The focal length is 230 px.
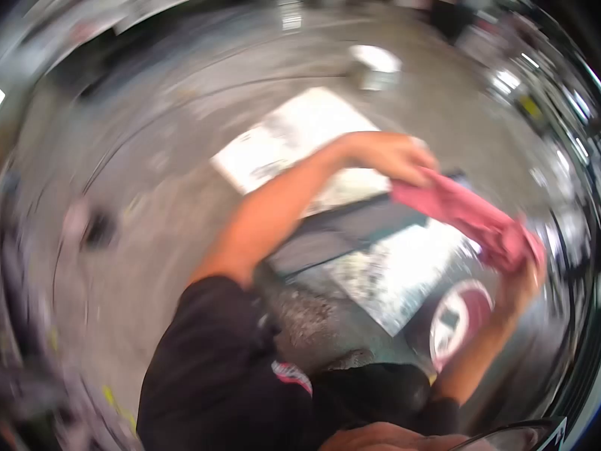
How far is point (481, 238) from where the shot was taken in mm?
234

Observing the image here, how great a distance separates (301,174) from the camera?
0.923 feet

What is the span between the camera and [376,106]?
0.907 metres

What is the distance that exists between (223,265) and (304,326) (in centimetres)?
51.0

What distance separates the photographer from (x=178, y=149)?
0.823 meters

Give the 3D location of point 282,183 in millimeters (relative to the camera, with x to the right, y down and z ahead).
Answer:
(-22, -52, 284)

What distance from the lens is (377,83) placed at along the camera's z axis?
0.866 meters

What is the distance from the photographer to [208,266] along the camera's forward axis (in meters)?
0.259

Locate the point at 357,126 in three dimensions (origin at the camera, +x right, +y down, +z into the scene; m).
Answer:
(0.150, -0.260, 0.554)

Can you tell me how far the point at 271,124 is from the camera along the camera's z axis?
0.607 meters

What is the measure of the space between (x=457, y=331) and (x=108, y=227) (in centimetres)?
132.7

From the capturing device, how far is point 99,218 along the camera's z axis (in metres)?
0.614

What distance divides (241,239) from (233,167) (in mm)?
335

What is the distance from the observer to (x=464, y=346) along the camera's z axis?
12.82 inches

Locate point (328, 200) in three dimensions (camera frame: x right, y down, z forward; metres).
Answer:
(0.069, -0.061, 0.564)
